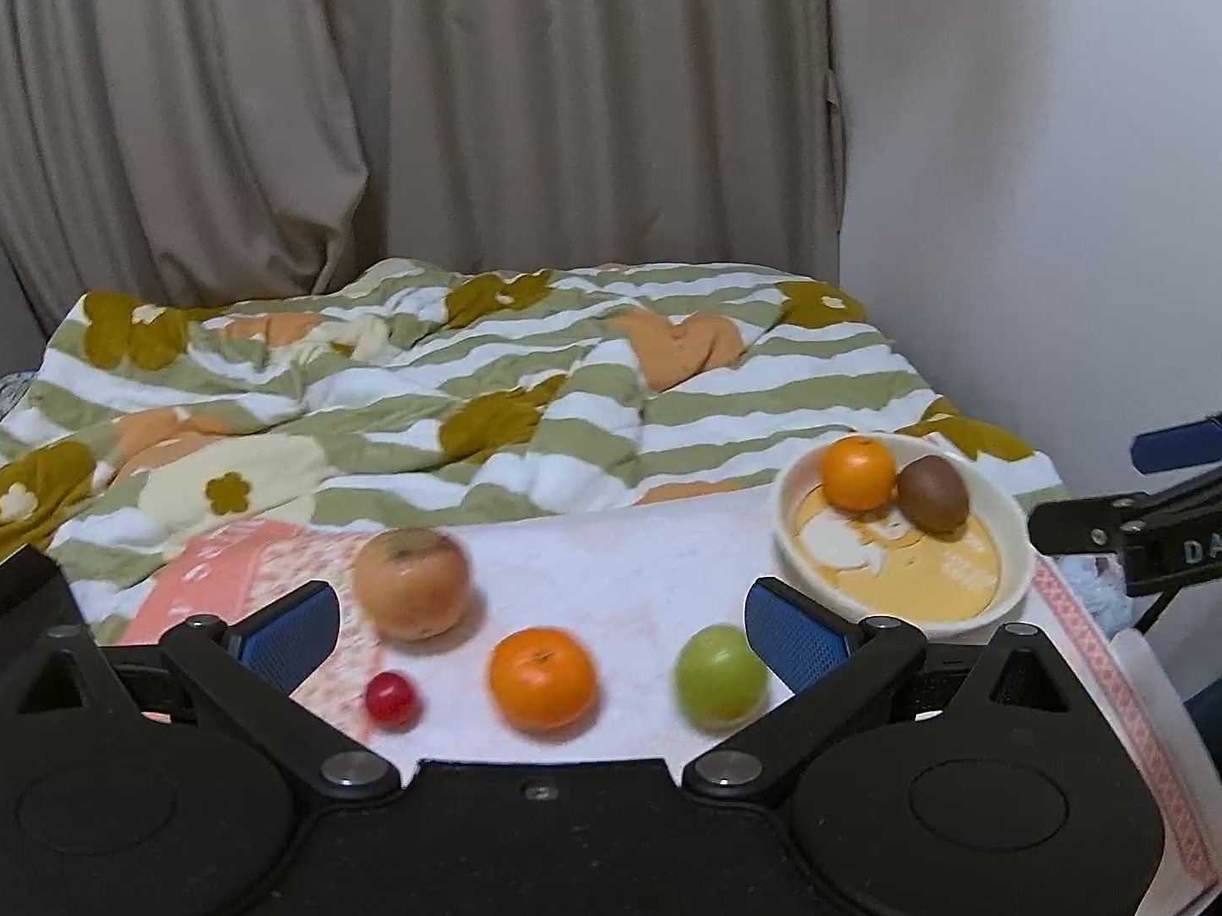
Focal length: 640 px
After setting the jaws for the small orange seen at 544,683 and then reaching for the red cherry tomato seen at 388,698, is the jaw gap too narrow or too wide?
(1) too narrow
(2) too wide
2
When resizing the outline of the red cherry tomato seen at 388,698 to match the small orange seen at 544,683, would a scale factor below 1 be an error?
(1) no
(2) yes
2
